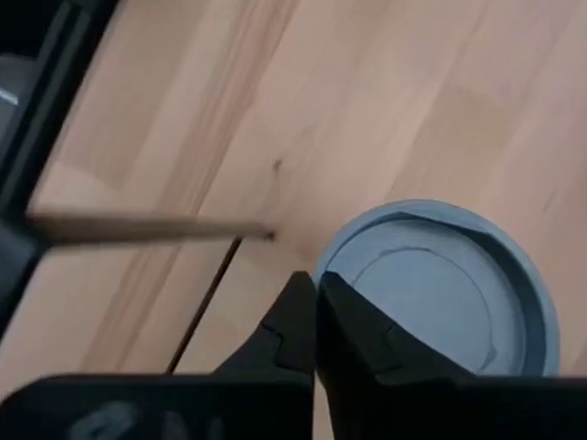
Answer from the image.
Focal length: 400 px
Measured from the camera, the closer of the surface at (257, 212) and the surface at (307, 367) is the surface at (307, 367).
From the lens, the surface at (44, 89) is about 23 cm away.
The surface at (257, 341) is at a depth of 6 cm.
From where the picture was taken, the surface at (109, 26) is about 23 cm away.
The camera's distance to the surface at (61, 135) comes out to 23 cm.
